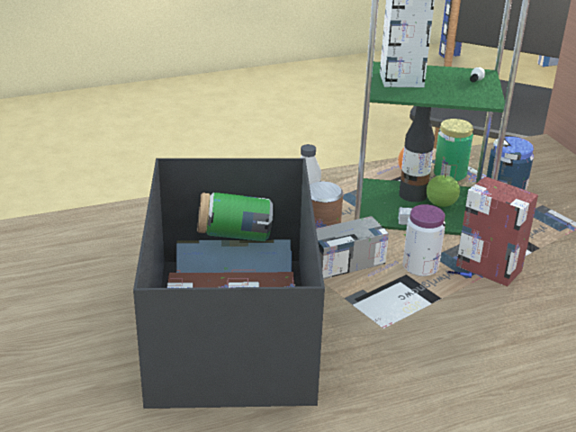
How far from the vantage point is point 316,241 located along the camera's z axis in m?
1.25

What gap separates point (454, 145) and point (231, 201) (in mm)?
612

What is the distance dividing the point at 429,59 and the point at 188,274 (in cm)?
315.4

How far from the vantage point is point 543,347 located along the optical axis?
1.40 metres

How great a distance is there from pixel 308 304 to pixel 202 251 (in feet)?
1.12

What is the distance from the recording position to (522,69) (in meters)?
4.22

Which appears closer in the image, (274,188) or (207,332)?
(207,332)

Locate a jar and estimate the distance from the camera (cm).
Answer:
(454, 148), 181.7 cm

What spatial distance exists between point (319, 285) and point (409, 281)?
40.7 centimetres

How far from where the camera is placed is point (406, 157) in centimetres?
173.4

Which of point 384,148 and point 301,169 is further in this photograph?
point 384,148

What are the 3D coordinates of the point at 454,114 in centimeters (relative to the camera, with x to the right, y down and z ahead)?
(52.5, -31.9, 264.9)

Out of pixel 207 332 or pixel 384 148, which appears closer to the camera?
pixel 207 332

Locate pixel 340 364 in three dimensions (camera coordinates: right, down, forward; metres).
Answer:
(0.084, 0.237, 1.348)

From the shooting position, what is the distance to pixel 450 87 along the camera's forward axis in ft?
5.27

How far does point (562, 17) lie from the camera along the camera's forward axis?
8.889 ft

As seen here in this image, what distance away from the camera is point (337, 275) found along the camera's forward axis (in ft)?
5.09

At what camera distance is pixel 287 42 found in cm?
416.0
